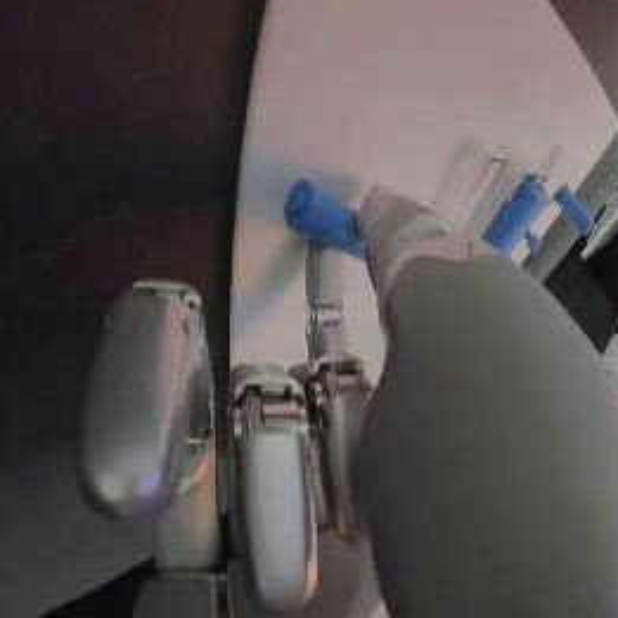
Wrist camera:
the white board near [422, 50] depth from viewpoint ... 3.6 inches
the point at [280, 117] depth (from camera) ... 3.5 inches
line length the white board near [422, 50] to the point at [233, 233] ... 3.2 inches
